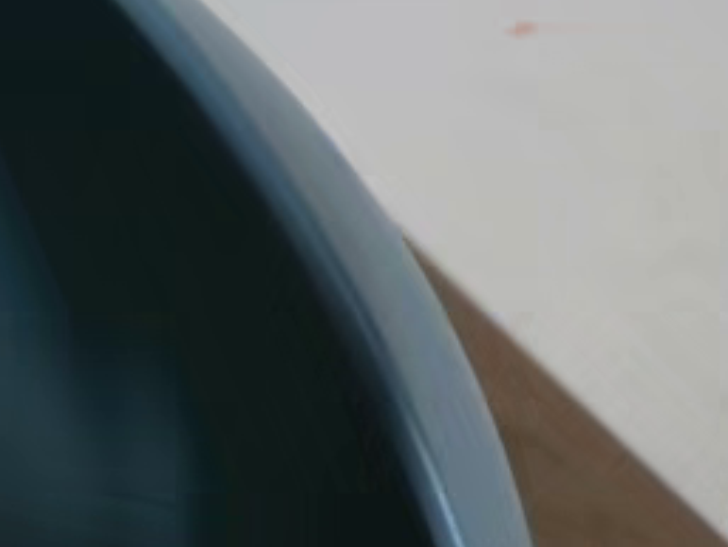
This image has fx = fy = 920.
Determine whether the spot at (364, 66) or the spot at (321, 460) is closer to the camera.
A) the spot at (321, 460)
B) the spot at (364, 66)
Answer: A
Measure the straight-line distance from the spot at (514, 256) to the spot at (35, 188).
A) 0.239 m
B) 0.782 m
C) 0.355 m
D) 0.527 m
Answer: D
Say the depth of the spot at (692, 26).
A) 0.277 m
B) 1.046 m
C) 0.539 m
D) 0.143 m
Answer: C
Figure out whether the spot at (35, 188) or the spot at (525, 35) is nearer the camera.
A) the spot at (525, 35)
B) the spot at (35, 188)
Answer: B
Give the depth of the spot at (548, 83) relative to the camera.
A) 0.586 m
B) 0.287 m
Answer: A
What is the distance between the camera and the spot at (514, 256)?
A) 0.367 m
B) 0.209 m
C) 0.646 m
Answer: C
